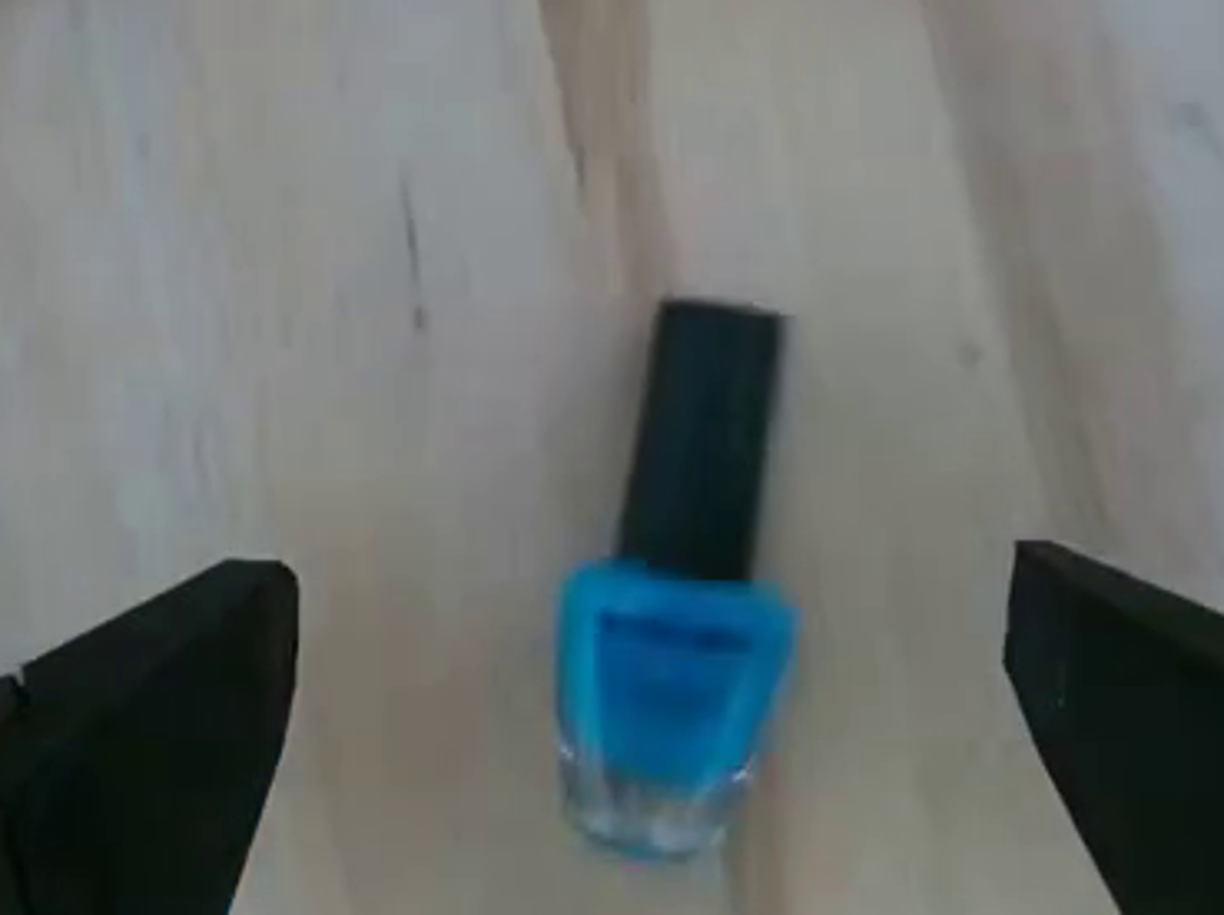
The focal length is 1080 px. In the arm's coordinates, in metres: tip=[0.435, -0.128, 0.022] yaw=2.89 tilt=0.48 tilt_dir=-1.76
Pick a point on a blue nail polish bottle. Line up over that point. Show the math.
Blue nail polish bottle: pixel (678, 628)
Spot straight below the gripper: (642, 575)
Error right in the picture ≈ 0.004 m
Error up in the picture ≈ -0.006 m
Picture right, in the arm's axes = (cos(yaw), sin(yaw)) = (cos(2.89), sin(2.89)) = (-0.969, 0.249)
Picture up, in the arm's axes = (-sin(yaw), cos(yaw)) = (-0.249, -0.969)
Move = error right × picture right + error up × picture up = 0.004 × (-0.969, 0.249) + (-0.006) × (-0.249, -0.969) = (-0.002, 0.007) m
New position = tip + move = (0.435, -0.128) + (-0.002, 0.007) = (0.433, -0.121) m
Distance to move = √((-0.002)² + 0.007²) = 0.007 m
Lined up before the move (within 0.02 m)? 0.007 < 0.02, so yes
